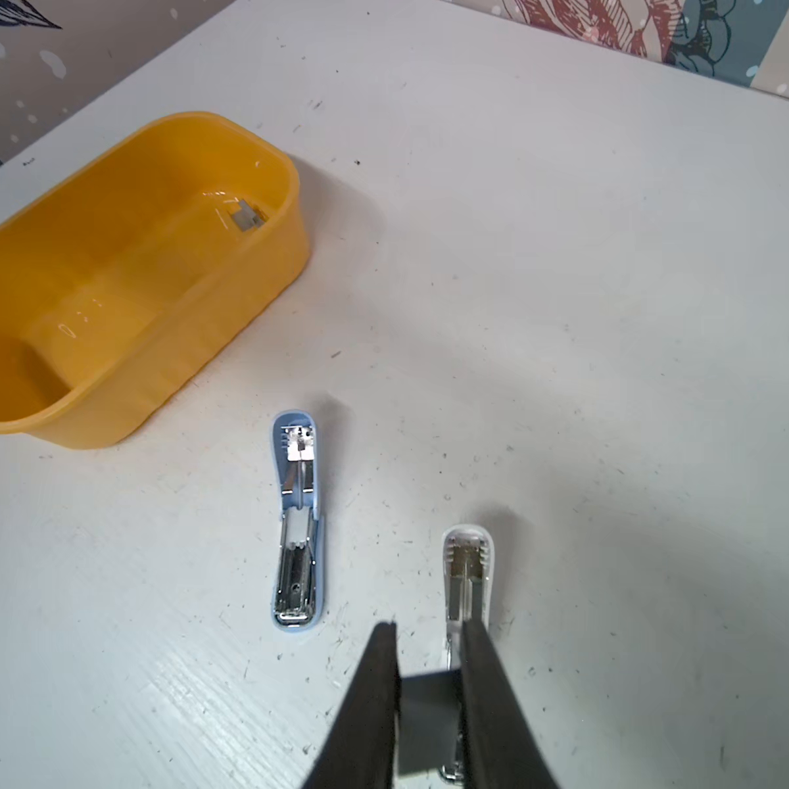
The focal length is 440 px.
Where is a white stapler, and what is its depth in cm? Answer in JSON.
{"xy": [469, 574], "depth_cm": 22.7}
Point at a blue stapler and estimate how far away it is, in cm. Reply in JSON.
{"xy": [298, 526], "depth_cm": 25.2}
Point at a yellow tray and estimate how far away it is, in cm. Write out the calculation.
Location: (237, 321)
Endpoints: (52, 188), (188, 381)
Size in pixels = √((188 − 52)² + (381 − 188)²) = 236 px
True size ≈ 16.8 cm
Distance = focal length × true size / size in pixels = 440 × 16.8 / 236 = 31.3 cm
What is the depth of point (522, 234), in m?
0.355
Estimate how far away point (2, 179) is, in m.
0.438
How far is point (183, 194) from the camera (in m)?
0.381
